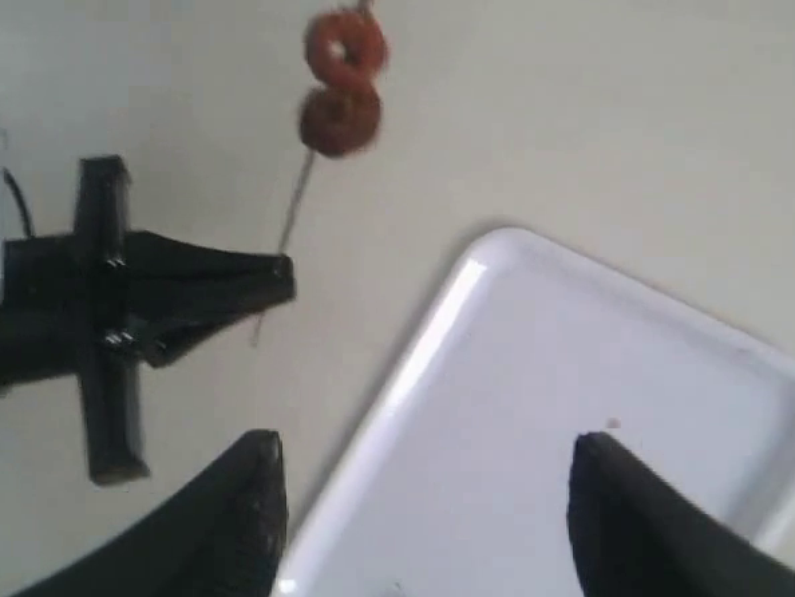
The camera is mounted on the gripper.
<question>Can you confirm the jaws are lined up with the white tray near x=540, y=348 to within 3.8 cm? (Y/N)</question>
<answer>N</answer>
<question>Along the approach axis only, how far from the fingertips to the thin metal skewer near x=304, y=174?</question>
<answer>roughly 37.2 cm</answer>
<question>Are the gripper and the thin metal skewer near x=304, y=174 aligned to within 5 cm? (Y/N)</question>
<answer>N</answer>
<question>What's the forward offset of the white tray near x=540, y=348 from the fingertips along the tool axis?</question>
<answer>roughly 20.0 cm</answer>
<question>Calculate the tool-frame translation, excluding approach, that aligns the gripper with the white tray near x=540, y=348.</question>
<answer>6.0 cm to the right, 6.9 cm down</answer>
